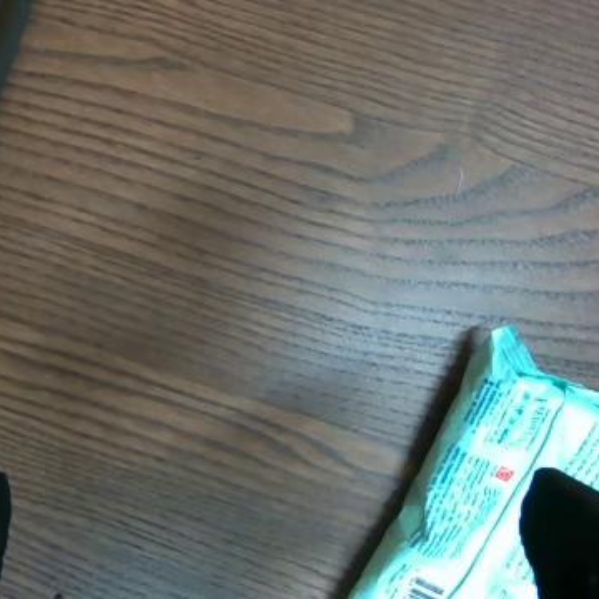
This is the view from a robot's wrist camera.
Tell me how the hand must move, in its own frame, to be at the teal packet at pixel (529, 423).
9.2 cm right, then 4.5 cm down, then 7.4 cm forward
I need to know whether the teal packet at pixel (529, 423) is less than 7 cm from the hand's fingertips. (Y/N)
N
